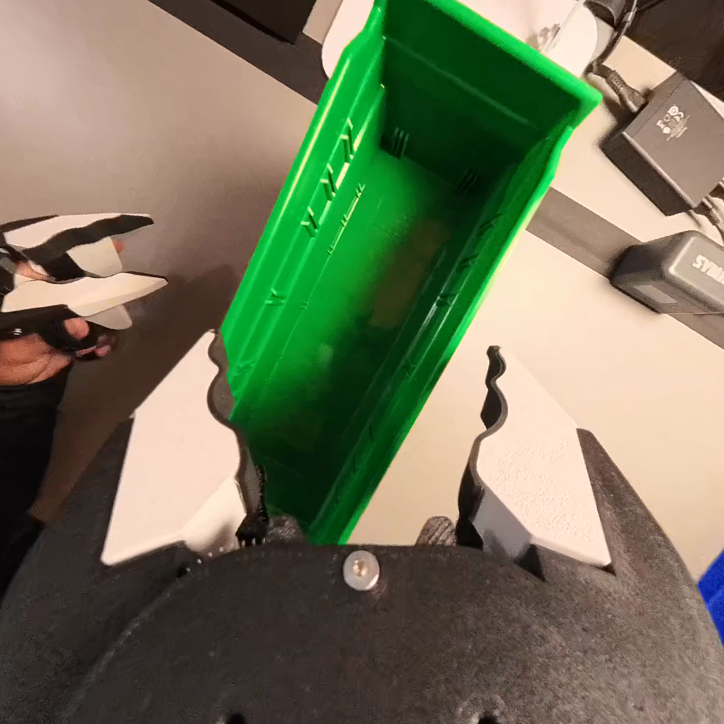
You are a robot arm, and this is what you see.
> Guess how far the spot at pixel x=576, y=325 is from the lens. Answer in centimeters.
32.9 centimeters from the camera.
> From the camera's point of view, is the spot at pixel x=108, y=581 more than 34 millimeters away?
yes
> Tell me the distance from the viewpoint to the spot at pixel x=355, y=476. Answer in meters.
0.174 meters.
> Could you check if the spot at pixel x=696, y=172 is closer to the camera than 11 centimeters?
no
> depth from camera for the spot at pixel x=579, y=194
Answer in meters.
Somewhere near 0.309 meters.
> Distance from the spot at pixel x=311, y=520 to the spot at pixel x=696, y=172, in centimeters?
Somewhere around 45.5 centimeters.
